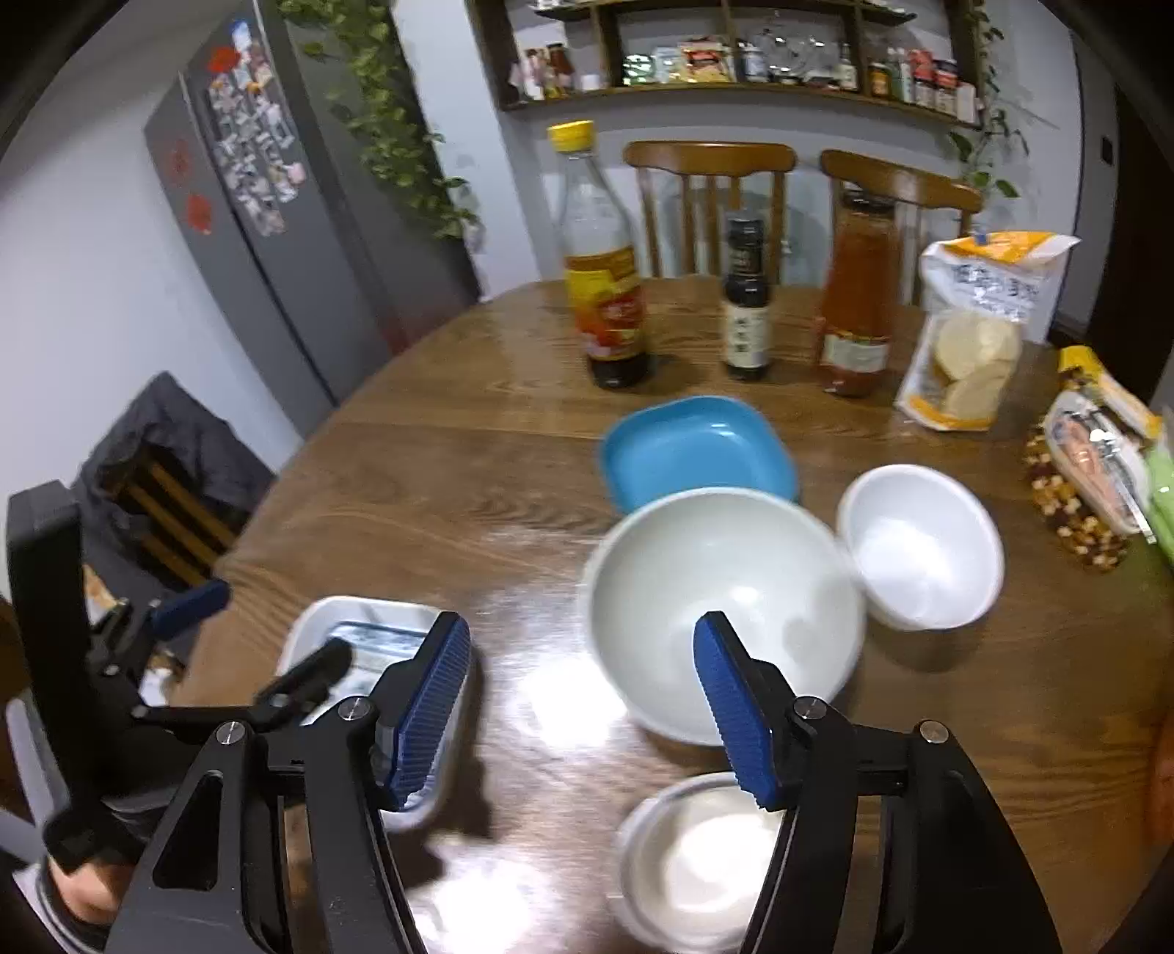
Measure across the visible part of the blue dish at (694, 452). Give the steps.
True size ~ 13.8 cm
Edge pixels: (599, 459), (784, 446)
Size in the image = sqrt((784 - 599)**2 + (459 - 446)**2) = 185 px
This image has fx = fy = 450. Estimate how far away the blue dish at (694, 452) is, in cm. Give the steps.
Depth = focal length * true size / size in the image = 450 * 13.8 / 185 = 33.6 cm
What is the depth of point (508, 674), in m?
0.26
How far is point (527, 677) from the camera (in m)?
0.26
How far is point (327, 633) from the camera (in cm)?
29.2
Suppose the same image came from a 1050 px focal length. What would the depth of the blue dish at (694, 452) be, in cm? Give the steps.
Depth = focal length * true size / size in the image = 1050 * 13.8 / 185 = 78.3 cm
